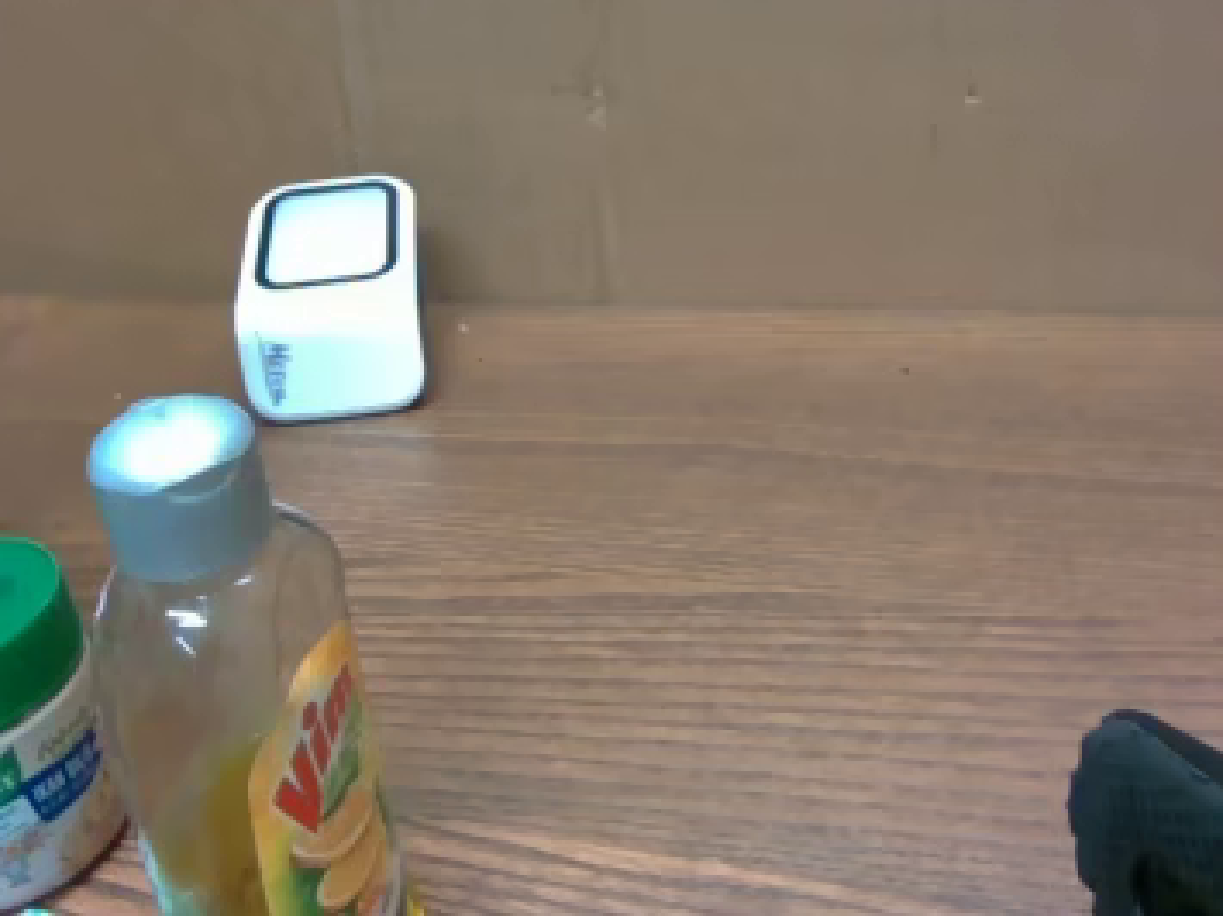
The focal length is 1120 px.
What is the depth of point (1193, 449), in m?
0.456
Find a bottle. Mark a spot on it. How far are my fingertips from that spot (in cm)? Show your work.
Where the fingertips would meet: pixel (538, 763), depth ~ 9.5 cm
Bottle: pixel (225, 662), depth ~ 21.2 cm
Forward = object depth - fingertip depth = 21.2 - 9.5 = 11.7 cm
Right of the fingertips ~ -6.0 cm
Down from the fingertips ~ 2.4 cm
Distance = sqrt(forward**2 + right**2 + down**2) = sqrt(11.7**2 + (-6.0)**2 + 2.4**2) = 13.4 cm
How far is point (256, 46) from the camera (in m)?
0.655
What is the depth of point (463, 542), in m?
0.450
